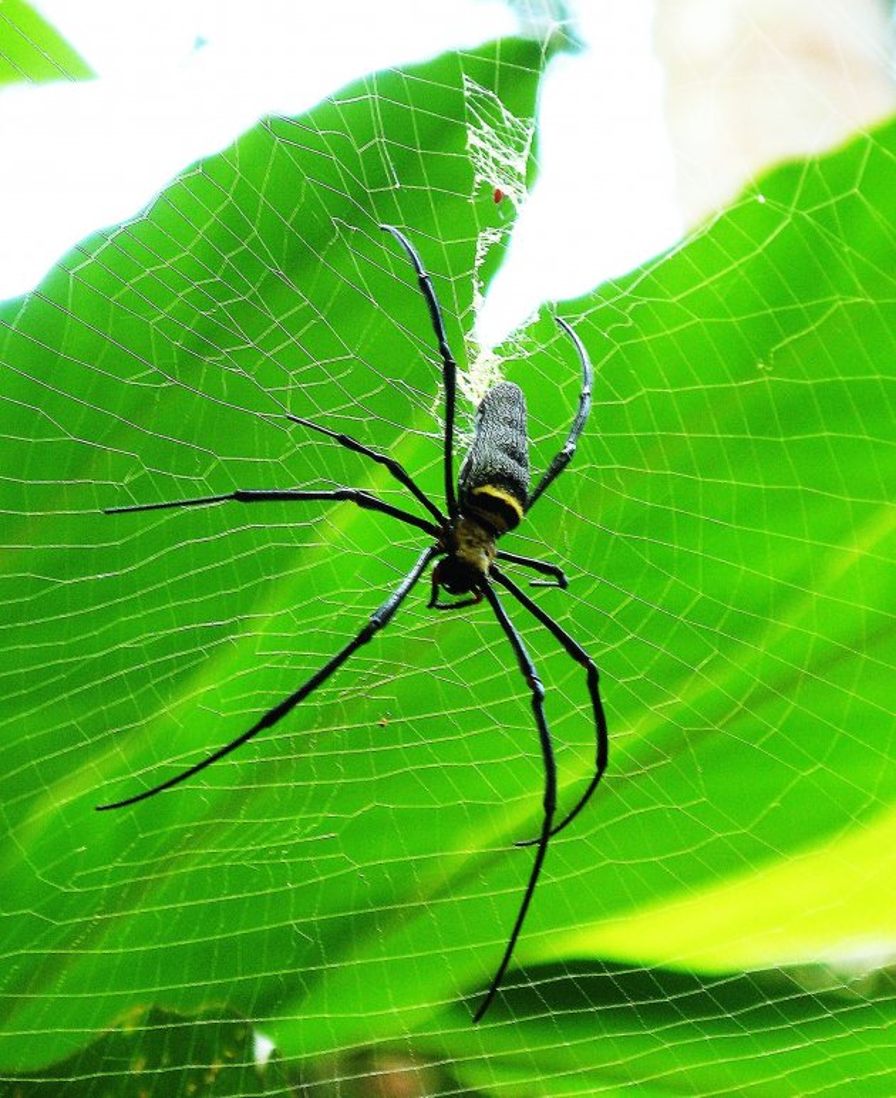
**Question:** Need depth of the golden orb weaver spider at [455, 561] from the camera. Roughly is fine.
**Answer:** I'd say 28 cm.

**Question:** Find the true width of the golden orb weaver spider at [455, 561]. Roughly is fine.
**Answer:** Best guess: 8 cm.

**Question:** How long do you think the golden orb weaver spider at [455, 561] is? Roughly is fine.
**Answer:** Estimated 14 cm.

